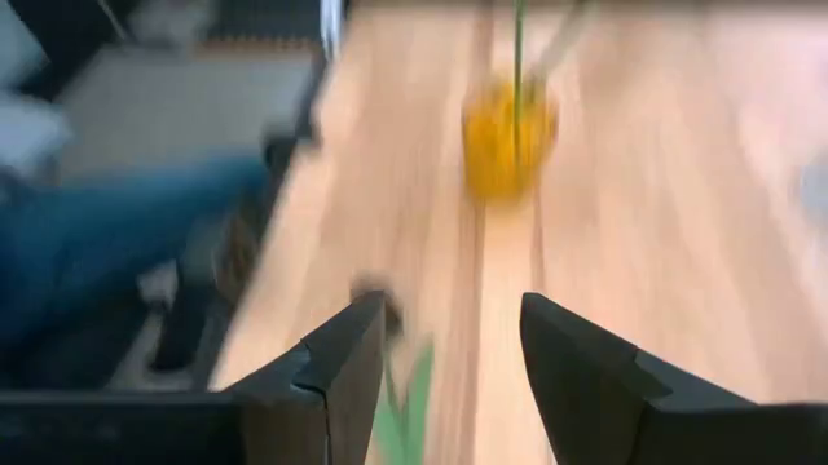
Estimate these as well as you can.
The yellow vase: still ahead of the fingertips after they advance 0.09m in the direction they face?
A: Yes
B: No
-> A
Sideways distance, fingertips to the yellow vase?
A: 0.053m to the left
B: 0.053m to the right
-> B
